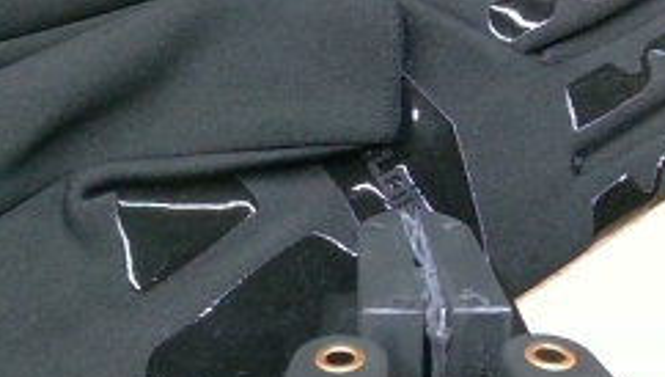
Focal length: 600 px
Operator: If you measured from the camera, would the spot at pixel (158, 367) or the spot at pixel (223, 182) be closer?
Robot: The spot at pixel (158, 367)
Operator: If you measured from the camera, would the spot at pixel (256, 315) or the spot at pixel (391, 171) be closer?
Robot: The spot at pixel (256, 315)
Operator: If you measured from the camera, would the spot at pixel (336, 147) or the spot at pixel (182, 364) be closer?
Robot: The spot at pixel (182, 364)
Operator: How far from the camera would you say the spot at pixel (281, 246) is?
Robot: 146 mm
